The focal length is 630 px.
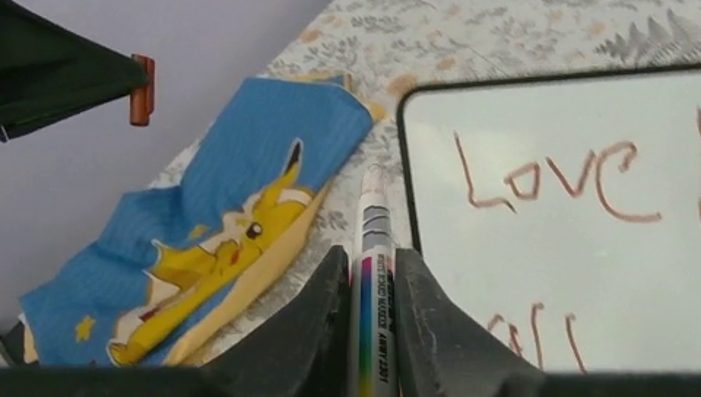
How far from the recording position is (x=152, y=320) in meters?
0.600

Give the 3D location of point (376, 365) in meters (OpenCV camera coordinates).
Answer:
(0.004, 0.028, 0.108)

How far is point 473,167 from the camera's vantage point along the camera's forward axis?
0.381 metres

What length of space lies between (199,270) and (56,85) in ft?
1.113

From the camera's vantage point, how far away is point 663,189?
0.324 meters

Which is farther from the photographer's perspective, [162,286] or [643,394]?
[162,286]

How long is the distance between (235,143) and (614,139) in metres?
0.512

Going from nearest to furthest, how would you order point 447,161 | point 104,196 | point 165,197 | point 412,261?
point 412,261 < point 447,161 < point 165,197 < point 104,196

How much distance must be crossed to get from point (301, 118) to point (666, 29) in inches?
15.50

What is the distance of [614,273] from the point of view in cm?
35.3

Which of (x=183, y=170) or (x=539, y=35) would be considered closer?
(x=539, y=35)

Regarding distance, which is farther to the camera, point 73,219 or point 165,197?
point 73,219

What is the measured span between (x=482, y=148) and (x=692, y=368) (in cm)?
17.1

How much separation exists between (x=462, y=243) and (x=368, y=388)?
0.308m

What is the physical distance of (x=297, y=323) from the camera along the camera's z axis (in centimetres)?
9.7

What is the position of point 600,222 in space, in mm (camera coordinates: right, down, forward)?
(141, 13, 348)

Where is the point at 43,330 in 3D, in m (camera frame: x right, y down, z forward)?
(-0.318, 0.137, 0.669)

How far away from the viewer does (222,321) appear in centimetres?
58.0

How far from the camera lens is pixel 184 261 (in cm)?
65.8

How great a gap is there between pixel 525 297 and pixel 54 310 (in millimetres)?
514

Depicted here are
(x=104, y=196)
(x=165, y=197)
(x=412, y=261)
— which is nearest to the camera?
(x=412, y=261)

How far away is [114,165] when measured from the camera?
82.7 cm

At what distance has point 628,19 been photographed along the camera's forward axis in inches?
25.12
